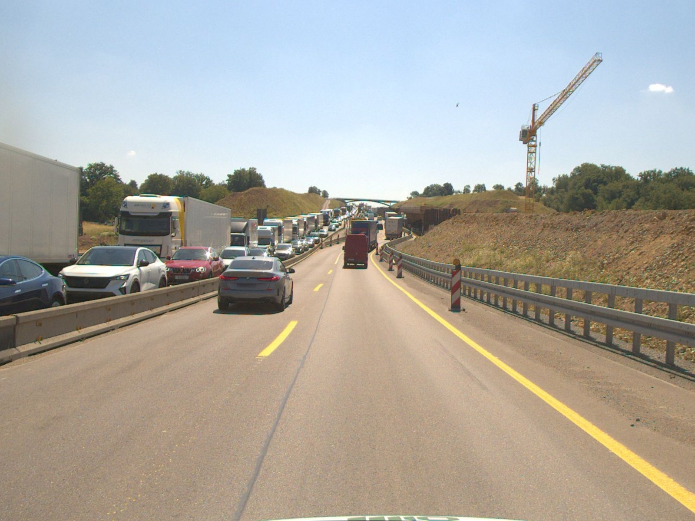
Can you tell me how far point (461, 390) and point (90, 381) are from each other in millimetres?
4433

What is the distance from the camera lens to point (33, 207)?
748 inches

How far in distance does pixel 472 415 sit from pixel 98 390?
4197 mm

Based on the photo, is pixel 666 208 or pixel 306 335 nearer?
pixel 306 335

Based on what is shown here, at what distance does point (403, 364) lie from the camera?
10.2 meters

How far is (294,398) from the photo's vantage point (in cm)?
770

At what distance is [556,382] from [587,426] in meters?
2.47

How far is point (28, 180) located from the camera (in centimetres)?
1873

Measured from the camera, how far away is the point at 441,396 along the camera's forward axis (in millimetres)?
7939

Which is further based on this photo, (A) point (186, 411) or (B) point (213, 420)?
(A) point (186, 411)

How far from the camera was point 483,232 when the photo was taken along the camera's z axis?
223 feet

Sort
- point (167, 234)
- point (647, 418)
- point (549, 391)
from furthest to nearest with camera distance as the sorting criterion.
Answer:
point (167, 234) → point (549, 391) → point (647, 418)

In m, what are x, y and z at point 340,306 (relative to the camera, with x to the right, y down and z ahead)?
(-0.21, 1.32, 20.95)

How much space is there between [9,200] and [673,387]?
15668 mm

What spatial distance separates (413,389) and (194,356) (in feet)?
12.7

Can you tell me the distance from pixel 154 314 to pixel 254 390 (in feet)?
30.5

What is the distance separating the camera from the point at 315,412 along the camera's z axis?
23.1ft

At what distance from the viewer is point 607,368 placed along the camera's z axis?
10.3 m

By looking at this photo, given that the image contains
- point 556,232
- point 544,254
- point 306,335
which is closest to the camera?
point 306,335

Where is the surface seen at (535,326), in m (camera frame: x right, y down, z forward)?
(4.51, 1.51, 16.76)

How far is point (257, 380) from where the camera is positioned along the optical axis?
877 centimetres

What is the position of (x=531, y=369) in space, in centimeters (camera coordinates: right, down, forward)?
(263, 148, 998)

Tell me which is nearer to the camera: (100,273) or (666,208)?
(100,273)
